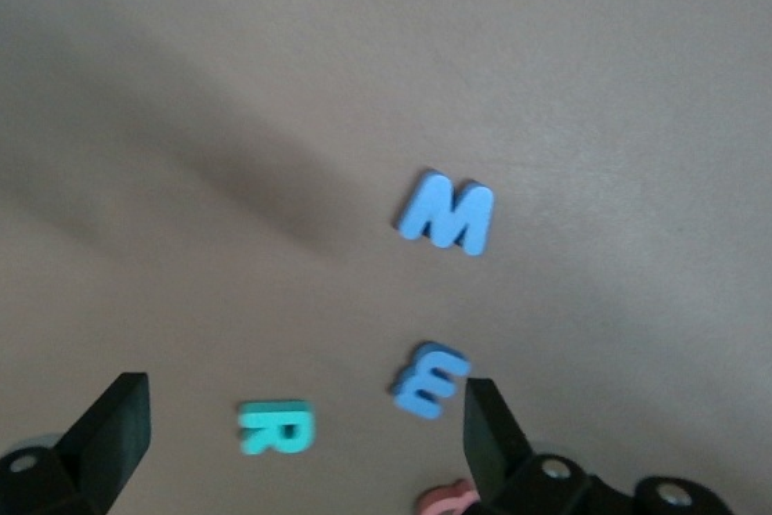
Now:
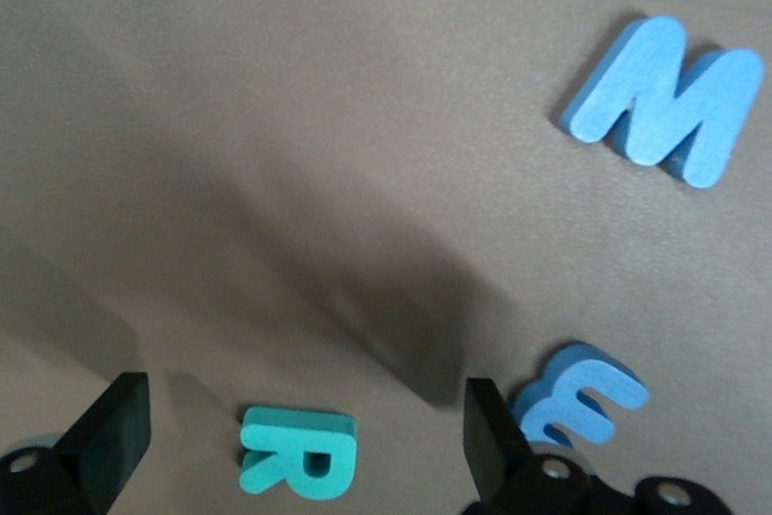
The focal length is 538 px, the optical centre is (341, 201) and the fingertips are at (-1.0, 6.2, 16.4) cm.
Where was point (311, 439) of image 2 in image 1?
[285, 417]
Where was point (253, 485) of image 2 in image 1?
[251, 449]
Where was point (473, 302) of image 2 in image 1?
[367, 325]
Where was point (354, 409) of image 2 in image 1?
[309, 395]
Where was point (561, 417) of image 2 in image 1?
[424, 385]
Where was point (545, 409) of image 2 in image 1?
[415, 382]
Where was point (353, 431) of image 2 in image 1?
[310, 409]
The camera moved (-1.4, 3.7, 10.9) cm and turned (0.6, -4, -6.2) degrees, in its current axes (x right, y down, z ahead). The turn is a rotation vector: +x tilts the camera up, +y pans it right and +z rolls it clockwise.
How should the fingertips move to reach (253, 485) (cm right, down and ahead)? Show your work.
Match in image 1: (251, 449)
Lens distortion: small
With the camera's turn undone = (251, 449) rotated by (-0.6, 4, 6.2) degrees = (263, 444)
Disparity in y = 444 - 485 = -41 px
Pixels from centre = 444 - 201 = 243 px
Depth = (focal length * move down - pixels from centre * move ahead) / disparity = (538 * 3.7 - 243 * 10.9) / (-41) = (1990.6 - 2648.7) / (-41) = -658.1 / (-41) = 16.1 cm
Right of the camera = (x - centre x) * depth / focal length = (253 - 341) * 16.1 / 538 = -2.6 cm
Down from the camera = (y - centre y) * depth / focal length = (485 - 201) * 16.1 / 538 = 8.5 cm
Offset = (right, down, depth) - fingertips = (-2.6, 8.5, 16.1) - (-1.0, 6.2, 16.4) = (-1.6, 2.3, -0.3) cm
Would the fingertips close on that exact spot? no
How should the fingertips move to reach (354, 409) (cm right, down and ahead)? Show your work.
Match in image 1: (309, 395)
Lens distortion: small, but the shift is too small to rely on once the turn is undone
Depth by eye: about 15.6 cm
Right of the camera = (x - centre x) * depth / focal length = (354 - 341) * 15.6 / 538 = 0.4 cm
Down from the camera = (y - centre y) * depth / focal length = (409 - 201) * 15.6 / 538 = 6.0 cm
Offset = (right, down, depth) - fingertips = (0.4, 6.0, 15.6) - (-1.0, 6.2, 16.4) = (1.4, -0.2, -0.8) cm
Would the fingertips close on that exact spot? yes
